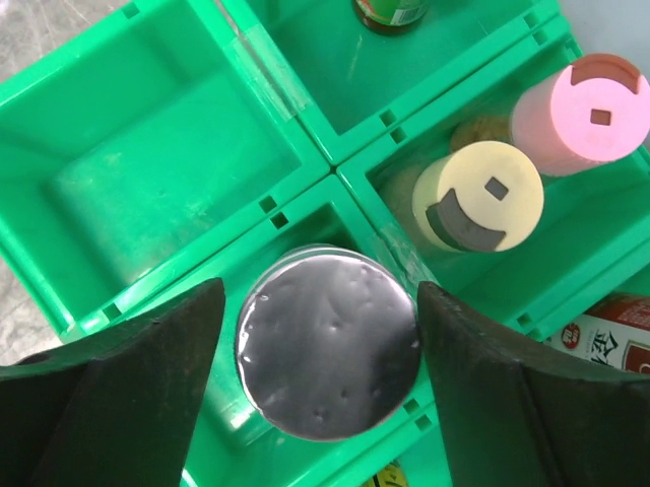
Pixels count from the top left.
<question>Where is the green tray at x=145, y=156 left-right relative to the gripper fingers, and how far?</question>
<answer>0.119 m left</answer>
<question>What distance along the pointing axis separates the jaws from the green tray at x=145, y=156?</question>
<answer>roughly 0.127 m</answer>
